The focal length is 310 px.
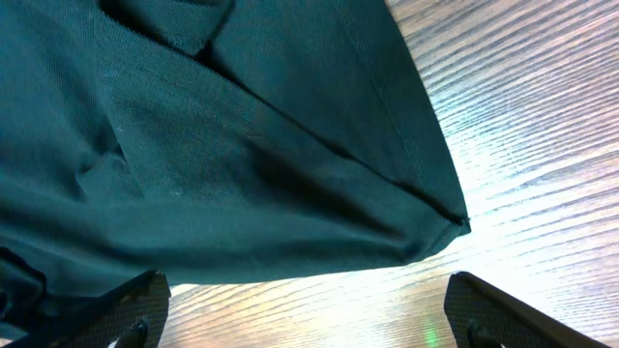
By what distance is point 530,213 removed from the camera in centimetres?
18.1

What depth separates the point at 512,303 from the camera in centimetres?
7.0

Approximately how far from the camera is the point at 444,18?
0.438 feet

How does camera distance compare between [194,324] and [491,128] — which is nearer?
[491,128]

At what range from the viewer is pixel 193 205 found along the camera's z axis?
0.673ft

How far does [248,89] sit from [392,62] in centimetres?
7.3

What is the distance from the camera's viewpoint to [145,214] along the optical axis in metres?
0.222

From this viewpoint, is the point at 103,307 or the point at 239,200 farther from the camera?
the point at 239,200

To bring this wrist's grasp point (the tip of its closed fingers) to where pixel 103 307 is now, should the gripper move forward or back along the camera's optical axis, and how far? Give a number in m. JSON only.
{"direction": "back", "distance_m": 0.027}

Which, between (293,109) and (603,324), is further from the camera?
(603,324)

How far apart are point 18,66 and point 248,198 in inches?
5.87

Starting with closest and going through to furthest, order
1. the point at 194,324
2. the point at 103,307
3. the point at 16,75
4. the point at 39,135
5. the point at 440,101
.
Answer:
the point at 103,307
the point at 440,101
the point at 16,75
the point at 39,135
the point at 194,324

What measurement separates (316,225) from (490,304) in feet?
0.436

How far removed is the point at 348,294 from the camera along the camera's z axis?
0.251 meters

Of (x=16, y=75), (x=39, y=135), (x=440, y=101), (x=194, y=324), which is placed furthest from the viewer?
(x=194, y=324)

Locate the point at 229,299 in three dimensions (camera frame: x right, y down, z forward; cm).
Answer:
(-7.0, 11.5, 28.3)

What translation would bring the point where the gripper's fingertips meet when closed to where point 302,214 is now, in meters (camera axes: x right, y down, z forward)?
(-0.003, -0.009, 0.099)

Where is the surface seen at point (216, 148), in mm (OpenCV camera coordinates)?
(-52, -14, 181)

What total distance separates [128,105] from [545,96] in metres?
0.211

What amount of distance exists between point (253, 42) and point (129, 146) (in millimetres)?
96

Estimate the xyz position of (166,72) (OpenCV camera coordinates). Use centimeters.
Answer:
(-7.1, -5.2, 16.0)

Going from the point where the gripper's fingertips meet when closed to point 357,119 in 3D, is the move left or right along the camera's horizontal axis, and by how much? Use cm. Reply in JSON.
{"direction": "right", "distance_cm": 2.7}

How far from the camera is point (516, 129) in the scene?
0.155m

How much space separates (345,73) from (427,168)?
7.0 centimetres

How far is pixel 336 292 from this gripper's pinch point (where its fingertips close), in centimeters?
17.0

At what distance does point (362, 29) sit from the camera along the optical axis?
0.139m

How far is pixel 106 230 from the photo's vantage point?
24.1cm
